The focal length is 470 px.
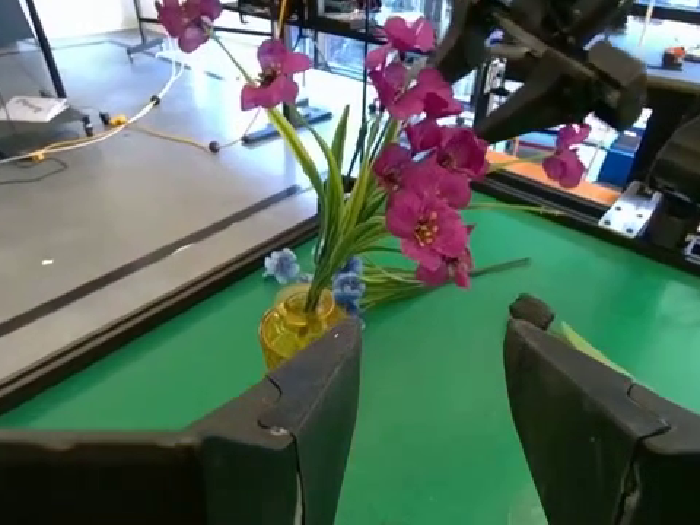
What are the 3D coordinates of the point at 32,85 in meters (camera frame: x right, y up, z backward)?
(-2.026, 1.136, -3.167)

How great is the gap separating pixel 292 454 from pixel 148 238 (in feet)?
7.282

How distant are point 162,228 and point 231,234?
1.016ft

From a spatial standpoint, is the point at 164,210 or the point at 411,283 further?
the point at 164,210

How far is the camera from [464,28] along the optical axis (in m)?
0.330

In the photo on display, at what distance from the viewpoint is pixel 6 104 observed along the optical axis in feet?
9.534

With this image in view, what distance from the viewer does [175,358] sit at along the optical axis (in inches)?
17.39

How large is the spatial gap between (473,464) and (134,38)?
16.331ft

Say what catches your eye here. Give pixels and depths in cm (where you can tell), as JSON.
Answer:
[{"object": "magenta sprays", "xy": [414, 190]}, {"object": "small yellow vase", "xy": [301, 321], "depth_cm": 35.3}]

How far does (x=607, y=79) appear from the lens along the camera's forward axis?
0.267 metres

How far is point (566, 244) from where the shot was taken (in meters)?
0.615

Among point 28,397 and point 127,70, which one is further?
point 127,70

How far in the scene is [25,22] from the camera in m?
3.214

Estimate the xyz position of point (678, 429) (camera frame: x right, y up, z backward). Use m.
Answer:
(0.043, -0.022, -0.058)

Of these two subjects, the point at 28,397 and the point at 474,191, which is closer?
the point at 28,397

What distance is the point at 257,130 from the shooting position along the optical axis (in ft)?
10.121

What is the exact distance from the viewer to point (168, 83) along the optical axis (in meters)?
3.768

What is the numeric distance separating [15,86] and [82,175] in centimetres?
113.8
